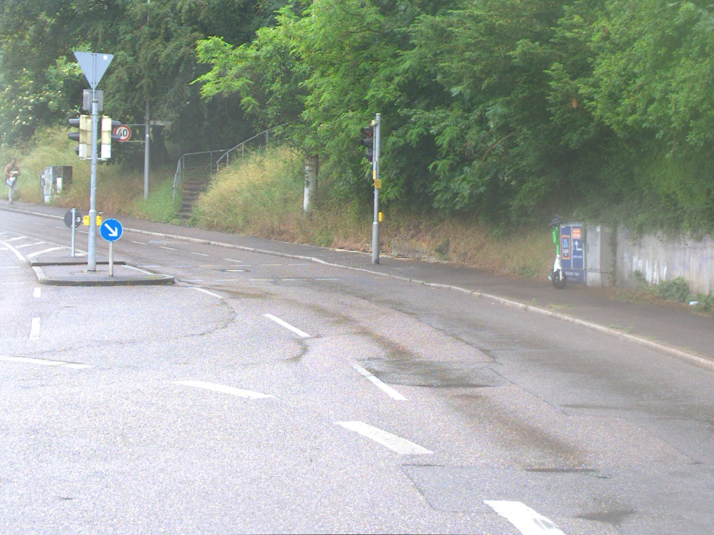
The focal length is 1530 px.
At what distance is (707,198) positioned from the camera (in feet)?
74.9

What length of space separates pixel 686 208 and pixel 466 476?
1526 centimetres

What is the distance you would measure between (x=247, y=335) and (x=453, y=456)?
8777 millimetres

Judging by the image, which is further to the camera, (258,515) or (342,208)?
(342,208)

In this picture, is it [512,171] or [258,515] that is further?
[512,171]

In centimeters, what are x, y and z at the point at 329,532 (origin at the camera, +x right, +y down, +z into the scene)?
(-14, 132, 767)

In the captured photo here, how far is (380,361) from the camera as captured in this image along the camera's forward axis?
16.3 metres

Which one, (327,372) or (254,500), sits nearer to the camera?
(254,500)

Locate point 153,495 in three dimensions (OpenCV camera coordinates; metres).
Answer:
(-1.17, 1.30, 8.80)

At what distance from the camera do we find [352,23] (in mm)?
34713

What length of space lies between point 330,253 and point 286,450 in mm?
26068

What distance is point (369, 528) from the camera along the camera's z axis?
25.6 ft

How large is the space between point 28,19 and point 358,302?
31.5 m

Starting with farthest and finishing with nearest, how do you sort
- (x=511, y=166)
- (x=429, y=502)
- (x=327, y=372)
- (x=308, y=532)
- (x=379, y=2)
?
(x=379, y=2) → (x=511, y=166) → (x=327, y=372) → (x=429, y=502) → (x=308, y=532)

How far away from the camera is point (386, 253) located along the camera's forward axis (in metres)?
33.7

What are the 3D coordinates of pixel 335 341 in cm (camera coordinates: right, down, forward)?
(-25, 86, 1794)

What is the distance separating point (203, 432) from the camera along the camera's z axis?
11.0 meters

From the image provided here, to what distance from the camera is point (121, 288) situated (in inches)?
1025

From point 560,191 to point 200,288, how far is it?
8.09 metres

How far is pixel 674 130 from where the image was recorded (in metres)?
20.7

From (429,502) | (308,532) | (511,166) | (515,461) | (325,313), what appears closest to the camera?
(308,532)

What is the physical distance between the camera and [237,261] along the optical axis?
3498cm

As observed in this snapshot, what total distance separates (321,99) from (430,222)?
13.0 feet
